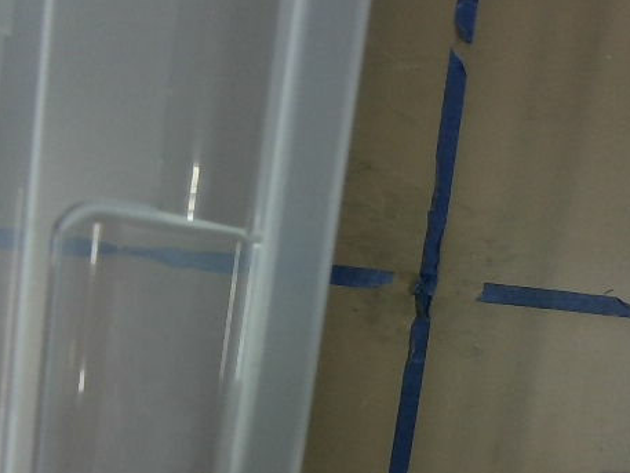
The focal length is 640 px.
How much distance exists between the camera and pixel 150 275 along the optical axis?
31.6 cm

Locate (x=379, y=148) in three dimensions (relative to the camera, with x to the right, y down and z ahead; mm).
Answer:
(32, -43, 311)

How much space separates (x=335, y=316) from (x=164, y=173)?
108 mm

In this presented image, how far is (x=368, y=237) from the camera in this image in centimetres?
31.5

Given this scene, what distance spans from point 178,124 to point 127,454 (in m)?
0.167

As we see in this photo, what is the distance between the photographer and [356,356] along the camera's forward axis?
32.2 cm

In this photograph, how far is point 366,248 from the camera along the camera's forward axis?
316mm

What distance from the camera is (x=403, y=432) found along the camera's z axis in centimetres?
32.7

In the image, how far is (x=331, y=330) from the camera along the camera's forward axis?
1.051 feet

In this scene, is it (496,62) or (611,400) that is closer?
(496,62)

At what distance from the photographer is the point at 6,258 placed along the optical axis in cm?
31.2

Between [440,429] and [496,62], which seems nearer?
[496,62]

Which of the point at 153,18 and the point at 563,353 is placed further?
the point at 563,353

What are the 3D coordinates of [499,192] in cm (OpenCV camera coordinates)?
(9.2, -2.2, 31.4)

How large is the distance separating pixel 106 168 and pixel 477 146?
17.9cm

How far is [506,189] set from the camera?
1.029 ft

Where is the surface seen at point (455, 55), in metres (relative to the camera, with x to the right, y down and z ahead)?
(0.068, -0.087, 0.306)

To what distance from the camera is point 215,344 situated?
1.051 ft

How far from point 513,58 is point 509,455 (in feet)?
0.671

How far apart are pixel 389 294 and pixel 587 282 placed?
10.3 cm

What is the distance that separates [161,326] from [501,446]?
18.7cm
